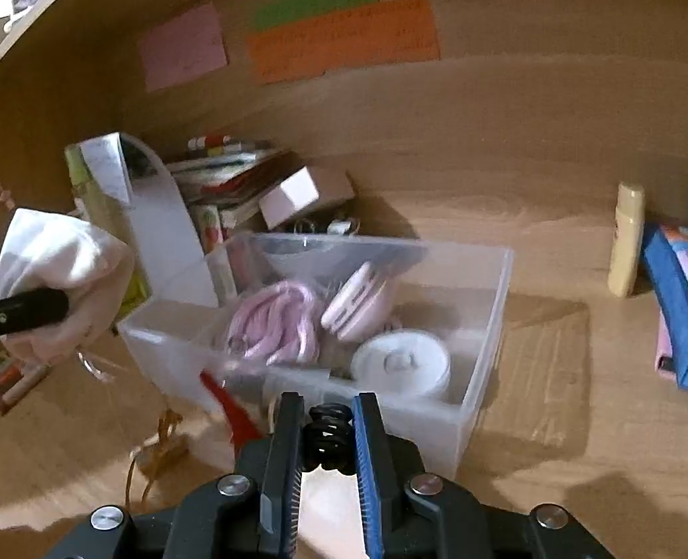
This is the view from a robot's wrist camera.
Looking at this photo, what's the depth of the cream tube seen at (628, 236), in centimetres? Reply in plain English.
The distance from the camera to the cream tube seen at (628, 236) is 28.6 cm.
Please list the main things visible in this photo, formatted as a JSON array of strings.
["robot gripper", "black coiled object", "translucent plastic bin", "pink coiled cord", "pink rounded object", "white round object", "cream-coloured tube", "blue object", "stack of books or papers", "small box", "pink paper note", "orange paper note", "green paper note", "wooden surface"]
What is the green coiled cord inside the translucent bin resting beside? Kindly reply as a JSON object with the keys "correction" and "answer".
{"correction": "The coiled cord inside the bin is pink, not green.", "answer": "It rests beside a pink rounded object."}
What distance is the surface at (657, 210) from the camera at, in centimetres? Reply in plain English.
The surface at (657, 210) has a depth from the camera of 30.3 cm.
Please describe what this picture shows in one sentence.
A black gripper holds a black coiled object in front of a translucent plastic bin containing pink and white items, on a wooden surface with various other objects around it.
